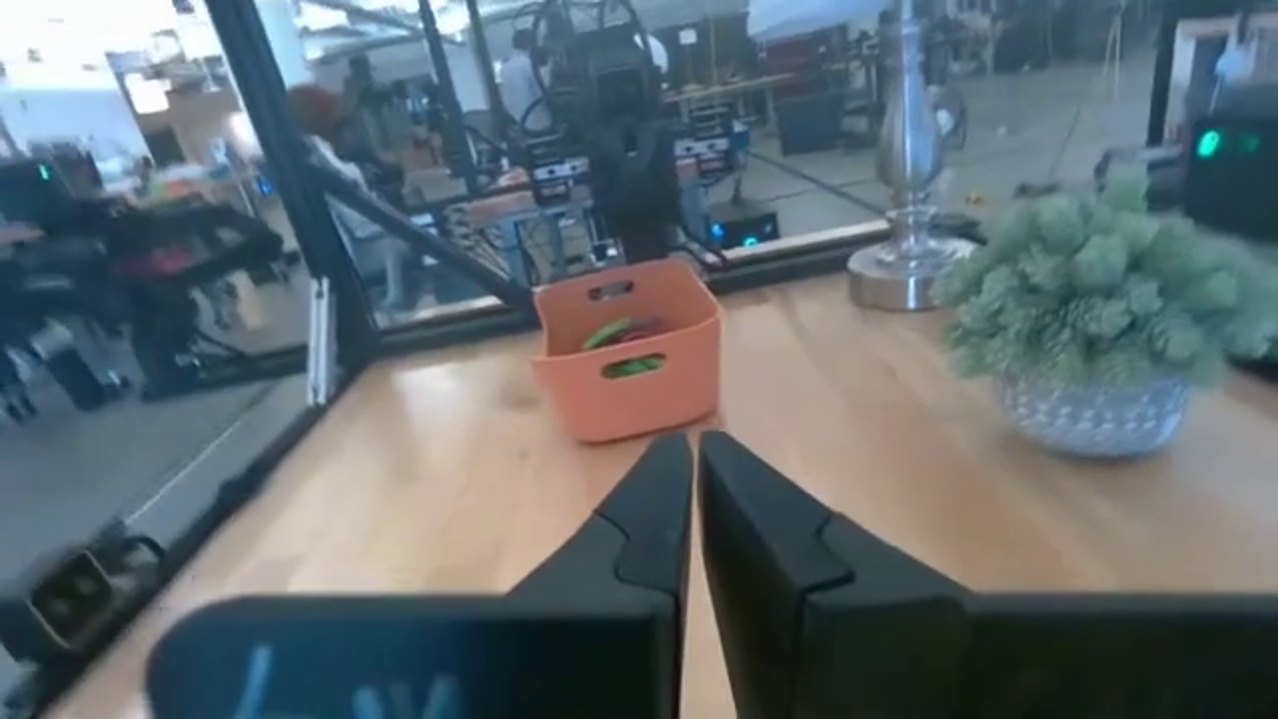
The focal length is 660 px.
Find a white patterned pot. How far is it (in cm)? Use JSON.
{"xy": [1085, 420], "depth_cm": 34.3}
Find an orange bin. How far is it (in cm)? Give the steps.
Location: (614, 408)
Opposite edges: (536, 369), (720, 333)
Apparent span = sqrt((720 - 536)**2 + (369 - 333)**2) = 187 px
Actual span ~ 13.0 cm
Depth = focal length * actual span / apparent span = 660 * 13.0 / 187 = 45.9 cm
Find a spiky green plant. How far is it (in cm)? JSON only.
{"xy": [1107, 298], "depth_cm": 31.2}
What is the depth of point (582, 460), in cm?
47.2
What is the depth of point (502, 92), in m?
0.672
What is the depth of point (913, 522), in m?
0.347
